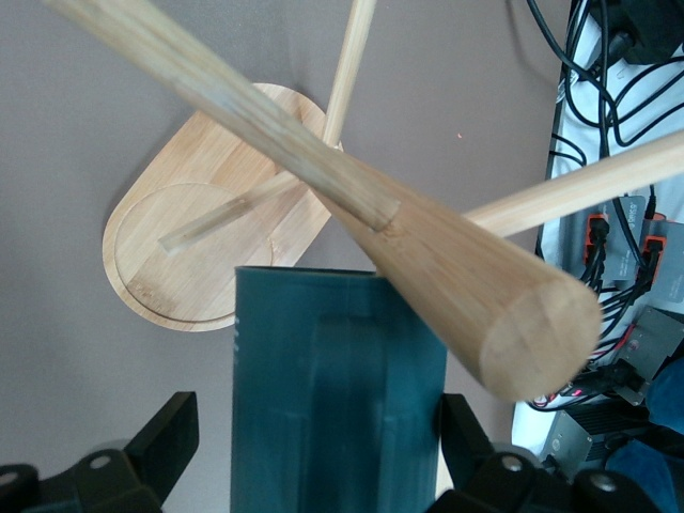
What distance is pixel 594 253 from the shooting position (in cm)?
38.3

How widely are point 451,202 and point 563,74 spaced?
15.5 centimetres

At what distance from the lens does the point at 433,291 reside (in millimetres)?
81

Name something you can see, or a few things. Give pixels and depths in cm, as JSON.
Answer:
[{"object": "cup", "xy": [337, 397], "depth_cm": 11.1}]

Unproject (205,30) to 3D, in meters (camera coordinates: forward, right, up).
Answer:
(0.283, -0.096, 0.159)

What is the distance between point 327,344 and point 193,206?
242 millimetres

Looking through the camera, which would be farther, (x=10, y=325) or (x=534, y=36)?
(x=534, y=36)

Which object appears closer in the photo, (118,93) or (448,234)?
(448,234)

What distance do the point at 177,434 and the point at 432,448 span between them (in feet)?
0.273

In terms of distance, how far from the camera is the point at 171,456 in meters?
0.129

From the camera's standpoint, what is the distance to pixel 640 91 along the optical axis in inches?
16.19

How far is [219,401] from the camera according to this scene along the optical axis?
40.2cm

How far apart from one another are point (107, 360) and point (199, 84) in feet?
1.173

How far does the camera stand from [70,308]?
1.080 feet

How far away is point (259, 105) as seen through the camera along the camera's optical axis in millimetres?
76

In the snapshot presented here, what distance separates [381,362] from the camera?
0.114 metres

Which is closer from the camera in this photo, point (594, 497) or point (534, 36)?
point (594, 497)

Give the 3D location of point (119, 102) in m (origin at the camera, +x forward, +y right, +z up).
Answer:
(0.285, -0.157, 0.111)
